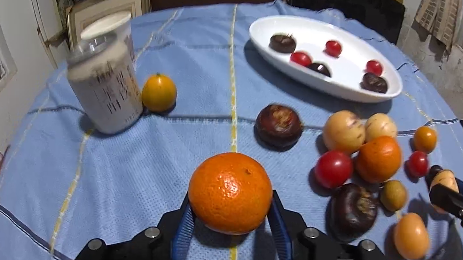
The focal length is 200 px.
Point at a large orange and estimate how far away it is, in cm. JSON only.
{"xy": [229, 191], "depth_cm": 9.4}
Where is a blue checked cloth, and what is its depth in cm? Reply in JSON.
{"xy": [71, 185], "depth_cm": 14.0}
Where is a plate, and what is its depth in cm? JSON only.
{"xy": [311, 35], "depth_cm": 31.3}
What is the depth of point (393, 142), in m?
0.126
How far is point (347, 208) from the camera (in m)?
0.116
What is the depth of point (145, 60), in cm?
26.3
